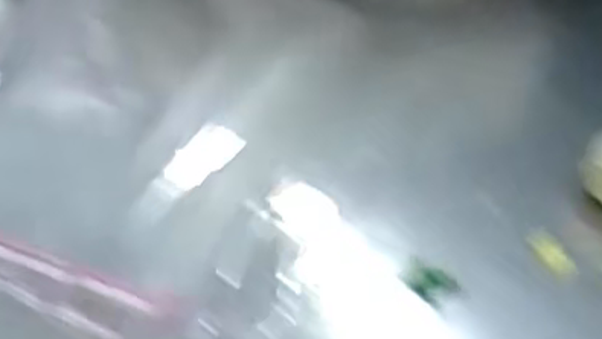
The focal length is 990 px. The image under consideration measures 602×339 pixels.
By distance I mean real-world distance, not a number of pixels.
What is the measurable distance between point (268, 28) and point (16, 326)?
0.30m

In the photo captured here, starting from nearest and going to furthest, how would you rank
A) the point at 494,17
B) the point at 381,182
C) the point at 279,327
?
1. the point at 279,327
2. the point at 381,182
3. the point at 494,17

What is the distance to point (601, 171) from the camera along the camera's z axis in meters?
0.62

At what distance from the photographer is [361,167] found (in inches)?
28.67

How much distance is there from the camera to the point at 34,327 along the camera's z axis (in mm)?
531

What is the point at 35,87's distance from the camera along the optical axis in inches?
26.49

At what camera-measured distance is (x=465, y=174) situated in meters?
0.76

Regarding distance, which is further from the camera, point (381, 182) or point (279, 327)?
point (381, 182)

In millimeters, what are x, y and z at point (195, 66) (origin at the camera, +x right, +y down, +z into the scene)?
(-75, -73, 709)

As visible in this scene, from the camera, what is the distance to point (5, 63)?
671 mm

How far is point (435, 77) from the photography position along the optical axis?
0.77 meters

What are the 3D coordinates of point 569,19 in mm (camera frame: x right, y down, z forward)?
(219, -122, 840)

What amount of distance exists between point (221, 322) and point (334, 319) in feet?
0.21

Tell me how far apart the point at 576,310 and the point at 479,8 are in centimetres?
30.5

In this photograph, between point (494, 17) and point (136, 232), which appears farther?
point (494, 17)

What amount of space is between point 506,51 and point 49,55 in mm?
361

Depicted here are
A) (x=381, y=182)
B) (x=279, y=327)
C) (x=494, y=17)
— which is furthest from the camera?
(x=494, y=17)

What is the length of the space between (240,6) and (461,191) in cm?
21.4

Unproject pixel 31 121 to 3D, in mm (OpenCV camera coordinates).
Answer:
(-181, -32, 660)

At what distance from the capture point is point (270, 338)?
0.54 m

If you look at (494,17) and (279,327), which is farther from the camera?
(494,17)

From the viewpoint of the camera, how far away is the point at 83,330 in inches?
20.95

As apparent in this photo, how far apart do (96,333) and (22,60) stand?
232mm
